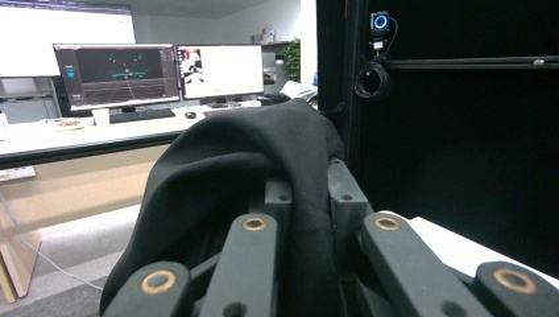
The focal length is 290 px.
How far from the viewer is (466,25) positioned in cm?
103.4

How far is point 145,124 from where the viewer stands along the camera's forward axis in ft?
4.840

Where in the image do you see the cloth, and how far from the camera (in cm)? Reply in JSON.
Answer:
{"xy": [263, 172], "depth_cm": 9.7}

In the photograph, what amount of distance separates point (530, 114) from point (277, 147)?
3.922 feet

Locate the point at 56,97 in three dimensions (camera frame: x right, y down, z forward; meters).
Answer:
(-2.700, -0.746, 3.433)

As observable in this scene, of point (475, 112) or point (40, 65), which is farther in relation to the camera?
point (40, 65)

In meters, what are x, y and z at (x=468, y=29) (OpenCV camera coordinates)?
(0.689, -0.468, 1.029)

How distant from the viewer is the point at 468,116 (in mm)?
1092

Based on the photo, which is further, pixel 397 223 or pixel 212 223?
pixel 212 223

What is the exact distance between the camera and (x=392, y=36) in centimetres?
125.4

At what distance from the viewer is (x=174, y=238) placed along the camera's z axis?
0.344 ft

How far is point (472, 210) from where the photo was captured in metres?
1.152

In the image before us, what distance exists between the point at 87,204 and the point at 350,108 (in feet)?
4.526

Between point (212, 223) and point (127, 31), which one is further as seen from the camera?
point (127, 31)

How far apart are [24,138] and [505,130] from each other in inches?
73.83

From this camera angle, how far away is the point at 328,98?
4.792 ft

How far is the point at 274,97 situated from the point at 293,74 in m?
2.003

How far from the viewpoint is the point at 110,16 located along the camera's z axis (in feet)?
12.155
